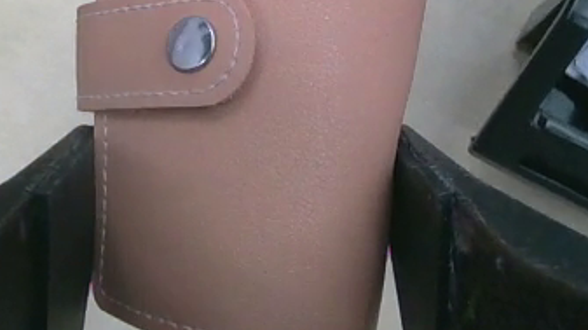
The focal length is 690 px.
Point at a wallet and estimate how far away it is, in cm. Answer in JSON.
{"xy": [248, 34], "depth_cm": 11.8}
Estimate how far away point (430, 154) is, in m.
0.126
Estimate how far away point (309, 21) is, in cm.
12.2
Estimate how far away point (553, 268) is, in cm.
7.4
